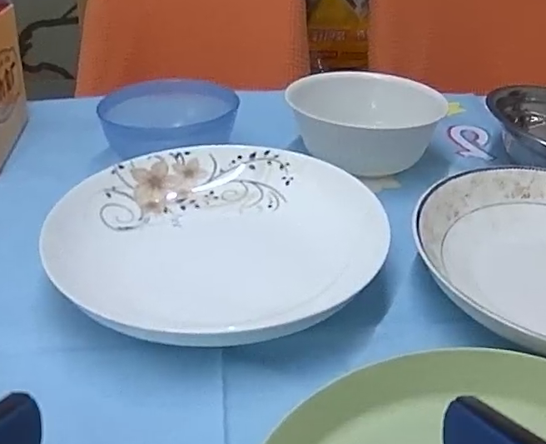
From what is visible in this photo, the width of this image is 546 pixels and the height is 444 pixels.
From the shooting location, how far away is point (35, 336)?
0.281 meters

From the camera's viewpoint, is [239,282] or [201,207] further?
[201,207]

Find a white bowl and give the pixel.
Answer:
[367, 122]

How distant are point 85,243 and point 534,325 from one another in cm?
24.2

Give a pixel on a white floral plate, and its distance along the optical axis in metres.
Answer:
(213, 246), 0.351 metres

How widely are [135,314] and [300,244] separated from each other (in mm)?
104

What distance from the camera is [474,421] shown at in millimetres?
123

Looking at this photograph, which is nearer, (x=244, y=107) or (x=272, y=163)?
(x=272, y=163)

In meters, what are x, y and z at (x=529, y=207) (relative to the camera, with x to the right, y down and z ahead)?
(0.163, -0.011, 0.371)

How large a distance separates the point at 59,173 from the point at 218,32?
57.5cm

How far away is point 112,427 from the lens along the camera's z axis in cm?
23.5

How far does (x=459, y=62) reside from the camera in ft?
3.235

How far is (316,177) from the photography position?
37.4 cm

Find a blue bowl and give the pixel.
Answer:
(167,113)

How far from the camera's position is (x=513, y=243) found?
0.352 metres

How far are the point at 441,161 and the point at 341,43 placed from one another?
92.1cm

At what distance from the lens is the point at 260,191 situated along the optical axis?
38.7 centimetres

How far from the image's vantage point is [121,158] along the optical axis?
17.83 inches

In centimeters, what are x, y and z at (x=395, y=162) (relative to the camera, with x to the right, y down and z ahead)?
(8.3, -4.0, 41.3)

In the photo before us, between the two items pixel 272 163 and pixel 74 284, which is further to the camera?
pixel 272 163
